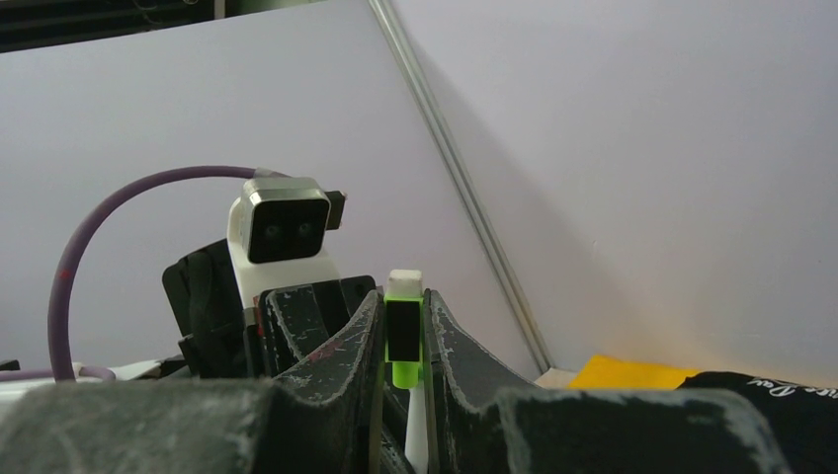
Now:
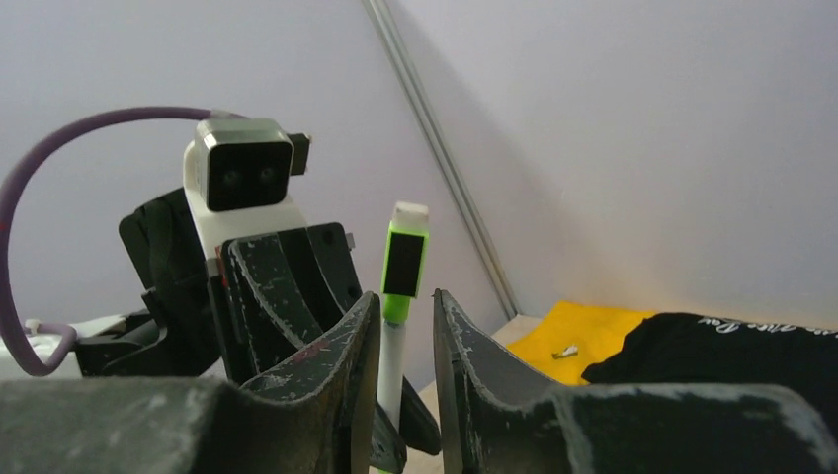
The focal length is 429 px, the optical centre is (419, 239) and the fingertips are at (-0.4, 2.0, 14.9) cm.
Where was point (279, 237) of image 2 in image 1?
[313, 289]
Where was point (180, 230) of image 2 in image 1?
[219, 280]
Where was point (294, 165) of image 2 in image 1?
[330, 220]
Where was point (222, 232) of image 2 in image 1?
[261, 283]
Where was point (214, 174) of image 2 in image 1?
[257, 228]
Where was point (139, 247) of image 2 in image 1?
[180, 295]
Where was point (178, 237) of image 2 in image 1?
[216, 287]
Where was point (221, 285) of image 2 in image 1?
[257, 334]
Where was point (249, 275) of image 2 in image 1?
[284, 324]
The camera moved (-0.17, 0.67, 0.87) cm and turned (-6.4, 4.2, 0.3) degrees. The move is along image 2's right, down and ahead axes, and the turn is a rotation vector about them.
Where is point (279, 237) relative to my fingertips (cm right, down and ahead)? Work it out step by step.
Same point in image 1: (313, 289)
Lens distortion: small
Without the rotation = (313, 289) rotated by (6.4, -4.2, -0.3) degrees = (280, 242)
Shift in y = 242 - 237 = 5 px, too small to triangulate
Estimated depth: about 21.3 cm
Right of the camera = (x - centre x) * depth / focal length = (279 - 419) * 21.3 / 429 = -7.0 cm
Down from the camera = (y - centre y) * depth / focal length = (237 - 239) * 21.3 / 429 = -0.1 cm
Offset = (right, down, depth) - fingertips = (-7.0, -0.1, 21.3) - (-0.4, 2.0, 14.9) = (-6.6, -2.1, 6.4) cm
Between the fingers? no
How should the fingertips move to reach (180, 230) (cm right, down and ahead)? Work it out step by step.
Same point in image 1: (219, 280)
Lens distortion: small
Without the rotation = (219, 280) rotated by (6.4, -4.2, -0.3) degrees = (180, 234)
Shift in y = 234 - 230 = 4 px, too small to triangulate
Estimated depth: about 26.0 cm
Right of the camera = (x - centre x) * depth / focal length = (180 - 419) * 26.0 / 429 = -14.5 cm
Down from the camera = (y - centre y) * depth / focal length = (230 - 239) * 26.0 / 429 = -0.5 cm
Offset = (right, down, depth) - fingertips = (-14.5, -0.5, 26.0) - (-0.4, 2.0, 14.9) = (-14.1, -2.5, 11.1) cm
Between the fingers? no
